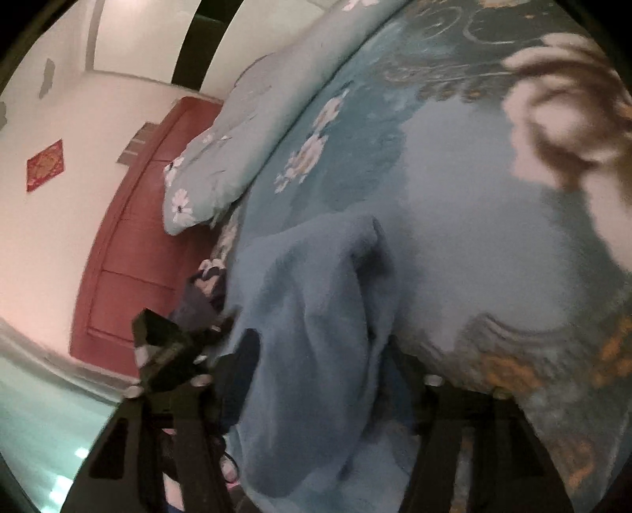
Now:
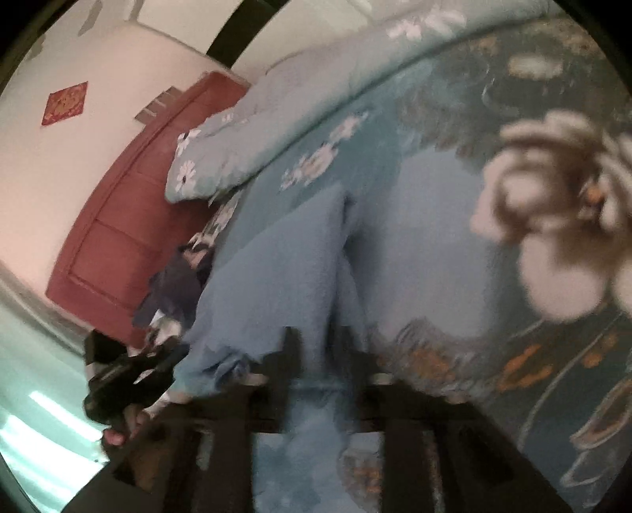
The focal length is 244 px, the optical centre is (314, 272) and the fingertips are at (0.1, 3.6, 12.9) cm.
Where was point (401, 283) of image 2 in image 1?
[445, 272]
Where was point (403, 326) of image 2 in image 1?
[460, 329]
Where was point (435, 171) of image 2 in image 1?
[446, 123]
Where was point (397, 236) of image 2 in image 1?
[425, 212]
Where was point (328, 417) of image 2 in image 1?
[386, 452]
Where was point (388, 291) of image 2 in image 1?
[432, 287]
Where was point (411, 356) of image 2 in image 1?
[481, 366]
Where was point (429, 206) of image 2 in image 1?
[454, 165]
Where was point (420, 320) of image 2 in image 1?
[480, 317]
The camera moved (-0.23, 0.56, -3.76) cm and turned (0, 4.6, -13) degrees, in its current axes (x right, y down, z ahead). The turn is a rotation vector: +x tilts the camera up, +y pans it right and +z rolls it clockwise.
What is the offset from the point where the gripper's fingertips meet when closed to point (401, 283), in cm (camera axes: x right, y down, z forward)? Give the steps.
Match in image 1: (445, 272)
Lens distortion: too large to triangulate
Depth by eye ≈ 14.3 cm
Right of the camera ≈ 5.3 cm
Down from the camera ≈ 0.6 cm
From the fingertips = (right, down, depth) - fingertips = (5.3, 0.6, 14.3) - (0.1, 3.6, 12.9) = (5.2, -3.0, 1.4) cm
Between the fingers? no
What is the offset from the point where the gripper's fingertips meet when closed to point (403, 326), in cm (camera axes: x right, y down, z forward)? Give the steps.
Match in image 1: (460, 329)
Lens distortion: too large to triangulate
Depth by eye ≈ 12.8 cm
Right of the camera ≈ 5.0 cm
Down from the camera ≈ 3.0 cm
From the fingertips = (right, down, depth) - fingertips = (5.0, 3.0, 12.8) - (0.1, 3.6, 12.9) = (4.9, -0.6, -0.1) cm
Between the fingers? maybe
